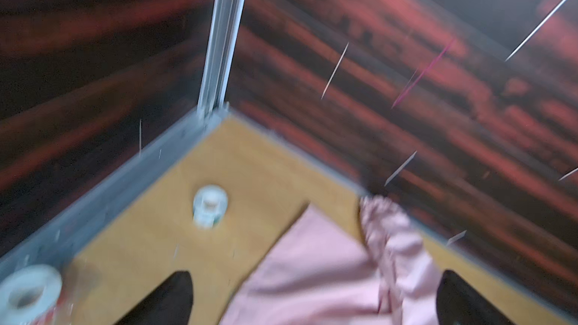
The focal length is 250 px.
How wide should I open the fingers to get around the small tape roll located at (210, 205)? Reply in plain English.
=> Width-wise, the small tape roll located at (210, 205) comes in at 2.1in.
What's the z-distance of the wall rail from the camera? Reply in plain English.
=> Looking through the camera, the wall rail is about 16.5in away.
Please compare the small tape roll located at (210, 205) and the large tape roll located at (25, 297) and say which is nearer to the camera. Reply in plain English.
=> In this photo, of the small tape roll located at (210, 205) and the large tape roll located at (25, 297), the one closer to the camera is the large tape roll.
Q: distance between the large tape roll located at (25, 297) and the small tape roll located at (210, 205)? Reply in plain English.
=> Taking depth into account, the large tape roll located at (25, 297) and the small tape roll located at (210, 205) are 8.2in apart.
